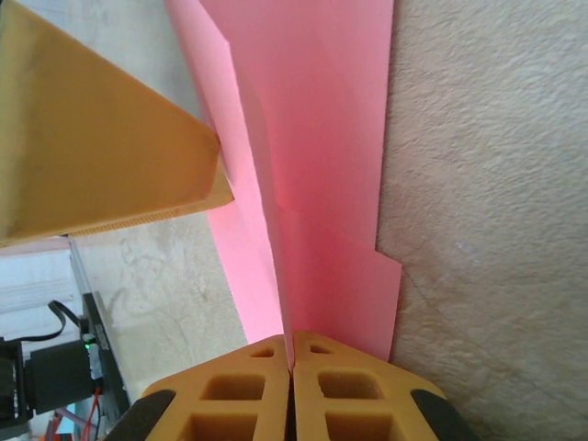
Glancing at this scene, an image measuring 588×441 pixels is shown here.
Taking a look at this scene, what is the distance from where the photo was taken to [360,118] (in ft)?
0.253

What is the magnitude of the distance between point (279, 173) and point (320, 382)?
56 mm

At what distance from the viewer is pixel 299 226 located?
96mm

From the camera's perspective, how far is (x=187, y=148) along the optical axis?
7.4cm

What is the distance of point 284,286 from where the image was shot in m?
0.094

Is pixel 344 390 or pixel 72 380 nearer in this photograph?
pixel 344 390

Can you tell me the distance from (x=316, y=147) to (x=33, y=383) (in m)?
0.399

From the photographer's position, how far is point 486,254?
0.198 ft

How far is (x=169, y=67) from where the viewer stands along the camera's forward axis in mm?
171

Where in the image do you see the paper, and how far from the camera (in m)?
[322,139], 0.087 m

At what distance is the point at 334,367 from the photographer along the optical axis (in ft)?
0.236

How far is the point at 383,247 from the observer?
7.8 cm

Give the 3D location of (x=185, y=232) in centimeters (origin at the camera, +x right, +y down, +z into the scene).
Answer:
(-5.1, 0.7, 17.3)

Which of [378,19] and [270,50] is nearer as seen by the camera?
[378,19]

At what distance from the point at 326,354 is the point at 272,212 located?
41mm

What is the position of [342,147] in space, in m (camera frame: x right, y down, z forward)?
(0.011, -0.016, 0.082)

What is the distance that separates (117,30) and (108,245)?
18.6 centimetres

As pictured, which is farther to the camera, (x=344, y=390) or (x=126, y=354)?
(x=126, y=354)
